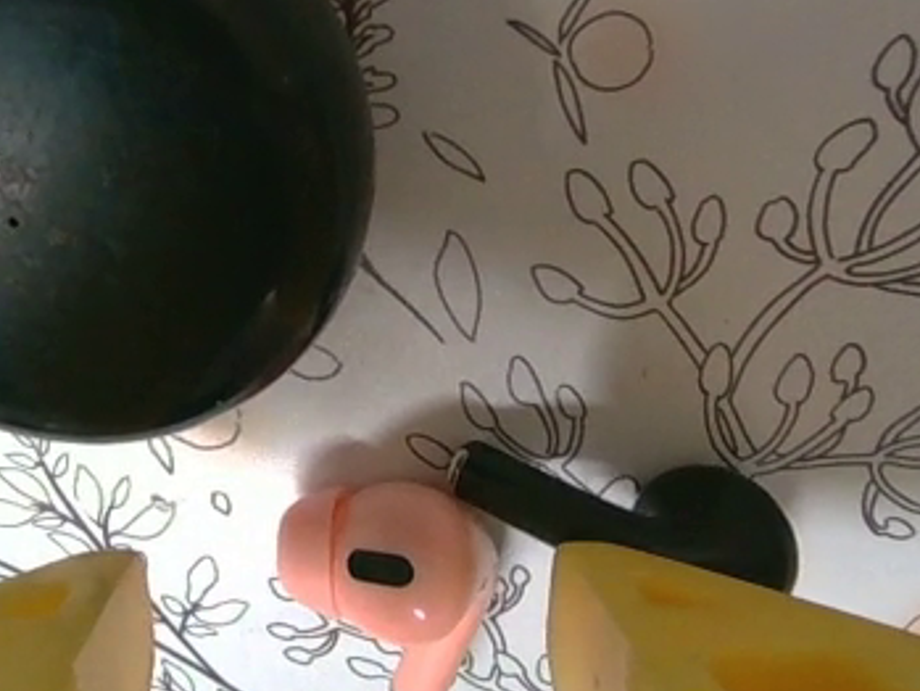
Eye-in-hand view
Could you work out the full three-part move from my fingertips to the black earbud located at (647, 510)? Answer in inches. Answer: right by 1.2 inches, up by 0.1 inches, forward by 0.4 inches
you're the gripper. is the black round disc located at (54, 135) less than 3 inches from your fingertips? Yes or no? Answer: yes
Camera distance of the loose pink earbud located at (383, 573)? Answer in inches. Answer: 3.9 inches
